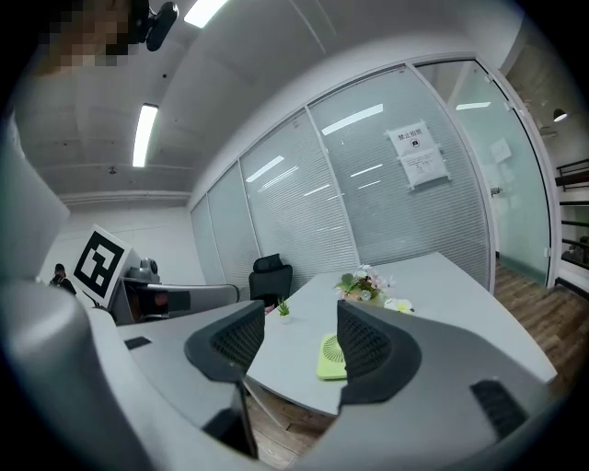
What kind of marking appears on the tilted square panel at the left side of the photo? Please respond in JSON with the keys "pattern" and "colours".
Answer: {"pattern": "blocky square marker", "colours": ["black", "white"]}
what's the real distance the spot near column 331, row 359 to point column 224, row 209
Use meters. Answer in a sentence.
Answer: Going straight from the spot near column 331, row 359 to point column 224, row 209 covers 2.29 metres.
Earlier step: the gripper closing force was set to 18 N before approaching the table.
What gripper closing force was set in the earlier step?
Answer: 18 N
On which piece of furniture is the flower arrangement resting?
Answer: On the white table
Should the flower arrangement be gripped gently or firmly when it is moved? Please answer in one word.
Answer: Gently
